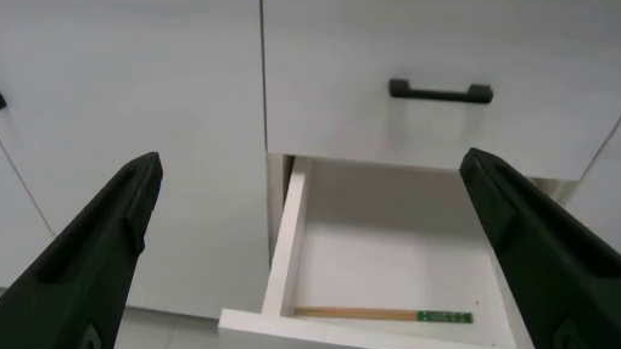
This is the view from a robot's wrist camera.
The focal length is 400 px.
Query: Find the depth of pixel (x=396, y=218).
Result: approx. 26.5 inches
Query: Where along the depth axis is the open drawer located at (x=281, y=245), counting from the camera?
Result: approx. 17.7 inches
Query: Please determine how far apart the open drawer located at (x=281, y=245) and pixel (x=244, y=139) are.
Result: approx. 5.6 inches
